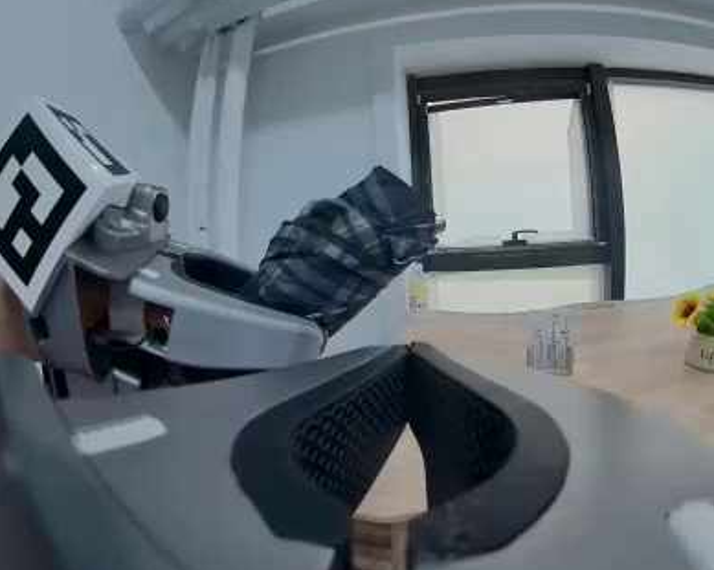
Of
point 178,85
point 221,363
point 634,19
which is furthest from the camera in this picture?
point 178,85

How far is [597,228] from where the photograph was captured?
3.121 ft

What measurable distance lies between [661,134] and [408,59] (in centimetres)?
133.9

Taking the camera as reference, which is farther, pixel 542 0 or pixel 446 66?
pixel 446 66

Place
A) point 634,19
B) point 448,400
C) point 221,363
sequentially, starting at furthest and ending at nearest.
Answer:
point 634,19 → point 221,363 → point 448,400

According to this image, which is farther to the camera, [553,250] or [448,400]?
[553,250]

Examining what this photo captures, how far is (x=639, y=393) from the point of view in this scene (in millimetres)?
379

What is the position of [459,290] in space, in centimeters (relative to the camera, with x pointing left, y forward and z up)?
(-49.1, 129.9, -4.1)

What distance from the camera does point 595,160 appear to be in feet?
2.842

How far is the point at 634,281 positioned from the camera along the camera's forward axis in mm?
952

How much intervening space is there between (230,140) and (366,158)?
0.540 metres

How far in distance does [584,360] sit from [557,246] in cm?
72.1

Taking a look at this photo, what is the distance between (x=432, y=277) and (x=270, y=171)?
0.900m

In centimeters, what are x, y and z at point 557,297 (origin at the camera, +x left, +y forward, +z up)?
(-93.8, 114.0, -11.0)

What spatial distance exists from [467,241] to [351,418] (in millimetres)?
1299

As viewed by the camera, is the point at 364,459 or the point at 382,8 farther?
the point at 382,8

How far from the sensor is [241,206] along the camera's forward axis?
1238mm

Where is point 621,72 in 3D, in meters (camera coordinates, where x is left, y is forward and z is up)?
(-1.243, 0.675, 0.936)

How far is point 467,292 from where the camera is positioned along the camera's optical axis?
1.288m

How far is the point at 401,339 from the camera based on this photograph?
0.845 metres

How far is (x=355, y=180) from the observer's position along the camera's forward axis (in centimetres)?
100.2

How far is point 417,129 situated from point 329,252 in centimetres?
121.3

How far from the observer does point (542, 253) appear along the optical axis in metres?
1.075
